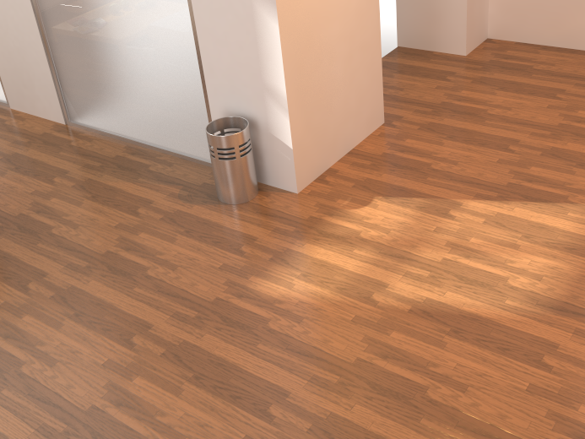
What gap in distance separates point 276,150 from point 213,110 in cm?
48

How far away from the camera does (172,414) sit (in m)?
3.06

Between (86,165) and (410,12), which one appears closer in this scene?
(86,165)

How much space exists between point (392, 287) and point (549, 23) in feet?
10.4

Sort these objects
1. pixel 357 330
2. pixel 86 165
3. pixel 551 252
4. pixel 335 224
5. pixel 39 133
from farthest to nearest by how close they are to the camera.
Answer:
pixel 39 133
pixel 86 165
pixel 335 224
pixel 551 252
pixel 357 330

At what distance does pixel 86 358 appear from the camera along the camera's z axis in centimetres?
338

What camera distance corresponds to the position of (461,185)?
4274 mm

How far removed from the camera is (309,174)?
4421 millimetres

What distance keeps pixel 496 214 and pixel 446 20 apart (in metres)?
2.31

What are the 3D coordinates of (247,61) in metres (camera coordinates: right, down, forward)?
(-0.25, -0.87, 4.07)

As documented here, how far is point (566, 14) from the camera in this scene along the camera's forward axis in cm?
560

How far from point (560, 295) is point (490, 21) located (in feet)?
10.6

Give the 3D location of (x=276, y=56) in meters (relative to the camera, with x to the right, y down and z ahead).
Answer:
(-0.08, -0.86, 3.93)

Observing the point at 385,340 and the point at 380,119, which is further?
the point at 380,119

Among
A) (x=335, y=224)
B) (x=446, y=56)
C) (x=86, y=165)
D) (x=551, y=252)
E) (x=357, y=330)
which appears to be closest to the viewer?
(x=357, y=330)

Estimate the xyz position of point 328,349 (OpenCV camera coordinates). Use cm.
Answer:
(16, 56, 328)

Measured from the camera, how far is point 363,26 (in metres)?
4.48

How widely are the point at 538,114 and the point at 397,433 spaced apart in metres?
2.77

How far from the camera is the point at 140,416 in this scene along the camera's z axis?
306 centimetres

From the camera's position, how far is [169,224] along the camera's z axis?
167 inches

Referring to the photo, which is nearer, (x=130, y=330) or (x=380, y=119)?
(x=130, y=330)

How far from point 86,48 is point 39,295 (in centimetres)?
190

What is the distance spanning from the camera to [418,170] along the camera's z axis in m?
4.46
